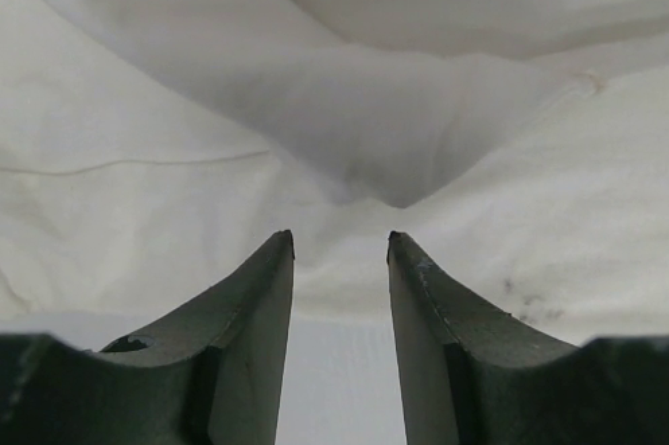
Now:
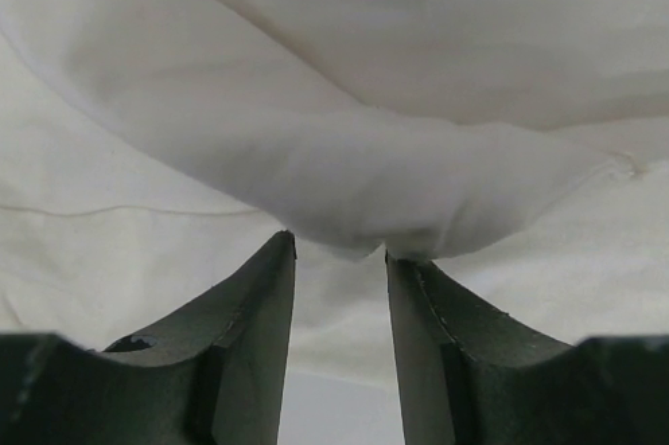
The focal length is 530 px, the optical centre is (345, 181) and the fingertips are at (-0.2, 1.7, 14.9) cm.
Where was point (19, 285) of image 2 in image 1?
[12, 251]
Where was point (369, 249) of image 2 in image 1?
[361, 185]
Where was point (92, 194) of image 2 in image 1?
[89, 149]
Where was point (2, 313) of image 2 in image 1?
out of view
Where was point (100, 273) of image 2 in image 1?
[95, 233]
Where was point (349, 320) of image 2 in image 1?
[341, 260]
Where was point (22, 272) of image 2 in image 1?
[15, 235]
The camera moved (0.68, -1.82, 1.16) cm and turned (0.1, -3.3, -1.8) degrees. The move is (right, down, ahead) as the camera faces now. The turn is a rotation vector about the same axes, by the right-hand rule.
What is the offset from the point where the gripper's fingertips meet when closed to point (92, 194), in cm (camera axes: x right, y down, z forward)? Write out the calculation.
Match in image 1: (89, 149)
Lens distortion: small
Without the rotation = (89, 149) rotated by (-0.1, 3.3, 1.8) degrees = (127, 143)
Disparity in y = 143 - 194 = -51 px
Pixels from centre = 143 - 181 = -38 px
Depth = (focal length · move down - pixels from centre · move ahead) / disparity = (530 · (-1.82) - (-38) · 1.16) / (-51) = (-964.6 - (-44.08)) / (-51) = -920.52 / (-51) = 18.0 cm
Right of the camera = (x - centre x) · depth / focal length = (92 - 345) · 18.0 / 530 = -8.6 cm
Down from the camera = (y - centre y) · depth / focal length = (194 - 181) · 18.0 / 530 = 0.4 cm
Offset = (right, down, depth) - fingertips = (-8.6, 0.4, 18.0) - (-0.2, 1.7, 14.9) = (-8.4, -1.3, 3.1) cm
Between the fingers? no
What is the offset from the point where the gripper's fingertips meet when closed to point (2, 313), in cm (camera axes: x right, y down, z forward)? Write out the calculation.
Match in image 1: out of view, so can't triangulate
Estimated depth ≈ 22.5 cm
Right of the camera ≈ -14.8 cm
Down from the camera ≈ 5.7 cm
Offset = (right, down, depth) - fingertips = (-14.8, 5.7, 22.5) - (-0.2, 1.7, 14.9) = (-14.6, 4.0, 7.6) cm
Between the fingers? no
